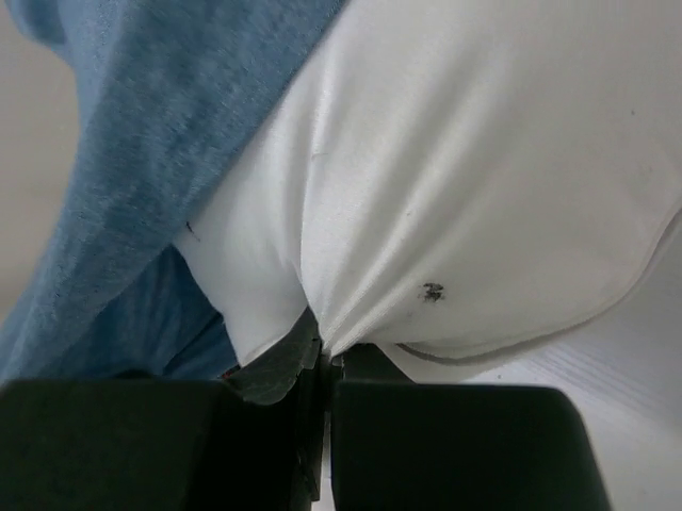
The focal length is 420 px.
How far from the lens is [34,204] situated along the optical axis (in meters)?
0.667

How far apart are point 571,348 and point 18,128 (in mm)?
777

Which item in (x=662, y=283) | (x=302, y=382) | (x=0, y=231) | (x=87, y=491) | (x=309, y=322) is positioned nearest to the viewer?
(x=87, y=491)

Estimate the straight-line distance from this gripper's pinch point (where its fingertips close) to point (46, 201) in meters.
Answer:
0.728

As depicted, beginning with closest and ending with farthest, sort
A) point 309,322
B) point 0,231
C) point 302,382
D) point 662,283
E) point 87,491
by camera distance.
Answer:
point 87,491 → point 302,382 → point 309,322 → point 662,283 → point 0,231

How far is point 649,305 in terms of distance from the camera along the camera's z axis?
8.98 inches

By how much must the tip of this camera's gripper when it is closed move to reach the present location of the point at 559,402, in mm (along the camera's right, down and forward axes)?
(23, -7, -116)

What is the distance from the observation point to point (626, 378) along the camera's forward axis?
0.786 ft

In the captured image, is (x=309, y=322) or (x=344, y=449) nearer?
(x=344, y=449)

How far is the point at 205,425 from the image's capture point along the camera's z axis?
3.2 cm

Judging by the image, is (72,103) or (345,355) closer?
(345,355)

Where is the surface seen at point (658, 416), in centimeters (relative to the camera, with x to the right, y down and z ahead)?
(17.1, 9.2, 23.0)

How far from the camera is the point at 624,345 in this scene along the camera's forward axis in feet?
0.783

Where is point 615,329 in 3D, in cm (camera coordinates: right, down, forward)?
(15.5, 4.5, 24.2)

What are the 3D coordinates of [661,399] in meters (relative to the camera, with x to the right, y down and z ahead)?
(0.171, 0.081, 0.228)

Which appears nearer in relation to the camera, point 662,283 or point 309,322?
point 309,322

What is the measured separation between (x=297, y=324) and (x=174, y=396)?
0.082 m

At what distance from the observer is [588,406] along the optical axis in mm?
256

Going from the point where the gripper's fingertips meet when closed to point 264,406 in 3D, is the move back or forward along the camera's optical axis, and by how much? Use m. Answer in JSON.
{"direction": "back", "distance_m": 0.108}

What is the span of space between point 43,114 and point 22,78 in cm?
5.3

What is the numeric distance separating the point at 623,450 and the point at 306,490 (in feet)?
0.820

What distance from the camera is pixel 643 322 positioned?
0.231 m

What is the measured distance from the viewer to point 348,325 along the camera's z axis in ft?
0.353

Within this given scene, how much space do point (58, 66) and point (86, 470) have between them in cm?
80.1

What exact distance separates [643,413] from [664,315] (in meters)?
0.059

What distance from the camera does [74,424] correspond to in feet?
0.103

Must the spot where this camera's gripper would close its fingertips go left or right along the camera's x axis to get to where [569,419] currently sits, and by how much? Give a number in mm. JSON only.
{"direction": "right", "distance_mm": 23}
